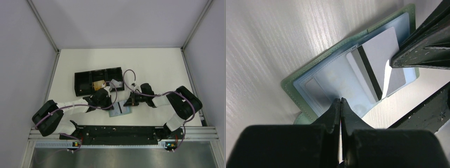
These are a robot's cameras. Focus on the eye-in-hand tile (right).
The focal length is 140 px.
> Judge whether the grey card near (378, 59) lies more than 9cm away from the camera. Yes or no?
Yes
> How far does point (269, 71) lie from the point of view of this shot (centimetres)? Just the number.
11.7
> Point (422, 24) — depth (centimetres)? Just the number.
13.9
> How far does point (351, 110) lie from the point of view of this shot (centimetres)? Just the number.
10.5
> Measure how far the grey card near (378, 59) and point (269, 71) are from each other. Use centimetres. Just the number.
10.9
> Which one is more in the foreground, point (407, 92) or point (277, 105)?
point (277, 105)
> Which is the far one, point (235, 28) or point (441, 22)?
point (441, 22)
